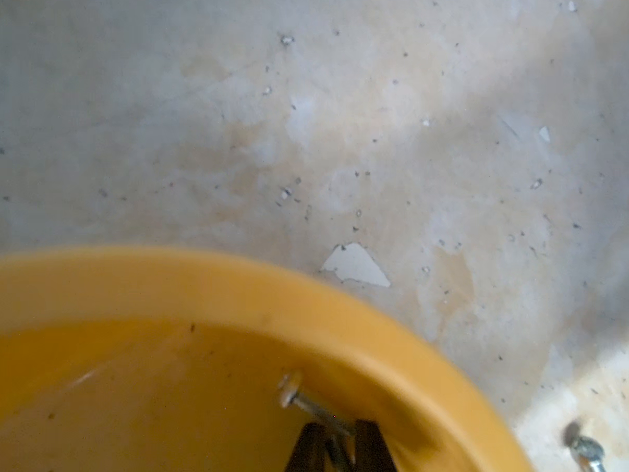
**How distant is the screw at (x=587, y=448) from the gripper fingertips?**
roughly 7.8cm

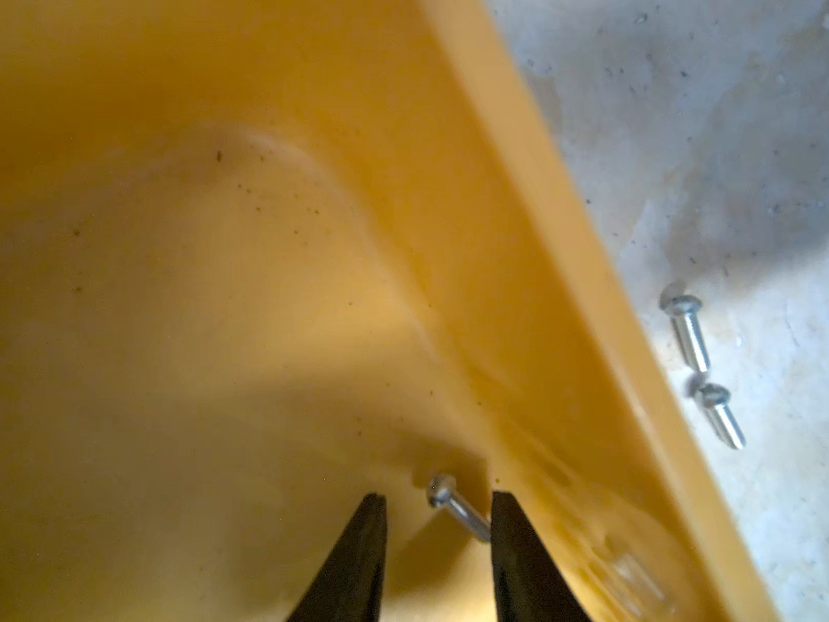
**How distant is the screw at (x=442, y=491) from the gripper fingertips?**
roughly 0.7cm

